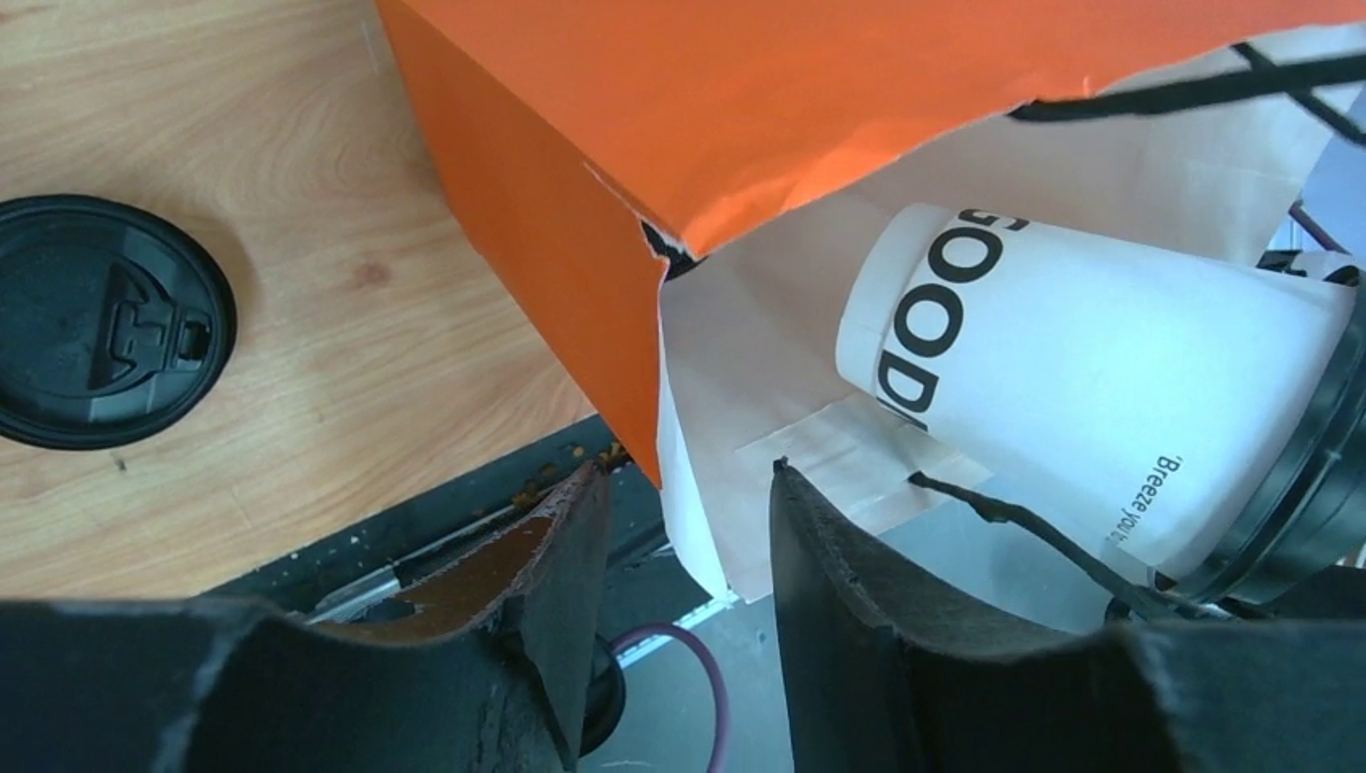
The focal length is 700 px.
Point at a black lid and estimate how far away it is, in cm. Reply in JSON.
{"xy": [116, 293], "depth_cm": 26.4}
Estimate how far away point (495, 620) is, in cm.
6.9
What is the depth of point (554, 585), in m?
0.09
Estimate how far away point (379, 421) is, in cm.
35.9
